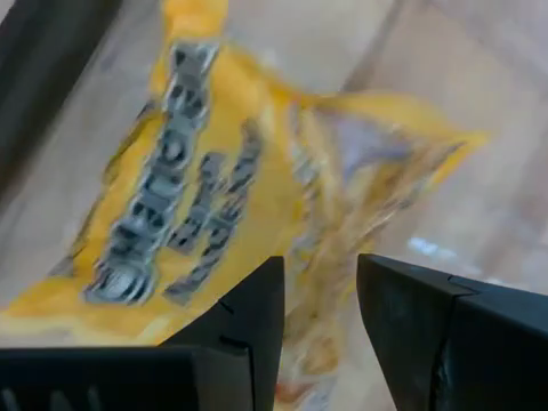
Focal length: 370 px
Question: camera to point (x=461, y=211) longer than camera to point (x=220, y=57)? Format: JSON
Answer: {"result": true}

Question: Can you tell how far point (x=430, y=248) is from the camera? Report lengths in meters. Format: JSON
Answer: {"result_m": 0.175}

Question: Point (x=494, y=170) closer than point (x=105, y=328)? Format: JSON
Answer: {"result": false}

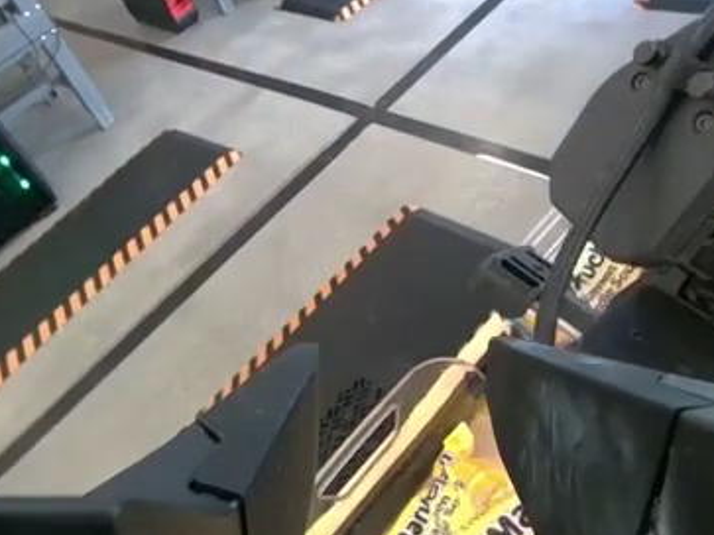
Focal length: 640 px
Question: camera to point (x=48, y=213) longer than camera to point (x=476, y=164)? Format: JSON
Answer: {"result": true}

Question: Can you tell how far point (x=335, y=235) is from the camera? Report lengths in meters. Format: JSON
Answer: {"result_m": 2.013}

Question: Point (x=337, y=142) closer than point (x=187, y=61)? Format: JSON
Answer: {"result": true}

